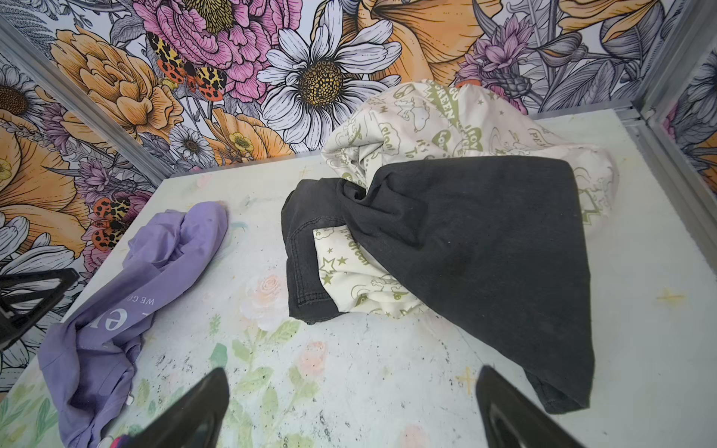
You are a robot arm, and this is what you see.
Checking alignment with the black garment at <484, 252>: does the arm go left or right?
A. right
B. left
A.
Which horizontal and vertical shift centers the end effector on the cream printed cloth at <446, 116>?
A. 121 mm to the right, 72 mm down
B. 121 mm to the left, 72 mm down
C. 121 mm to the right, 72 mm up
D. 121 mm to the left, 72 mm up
C.
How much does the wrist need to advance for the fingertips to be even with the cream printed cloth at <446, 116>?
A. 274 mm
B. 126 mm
A.
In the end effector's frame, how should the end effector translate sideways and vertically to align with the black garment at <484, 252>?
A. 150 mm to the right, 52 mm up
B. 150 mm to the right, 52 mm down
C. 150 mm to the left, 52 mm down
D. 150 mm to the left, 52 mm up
B.
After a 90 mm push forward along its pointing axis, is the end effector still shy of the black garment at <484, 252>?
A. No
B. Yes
B.
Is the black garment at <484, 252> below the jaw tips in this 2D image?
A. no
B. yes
A.
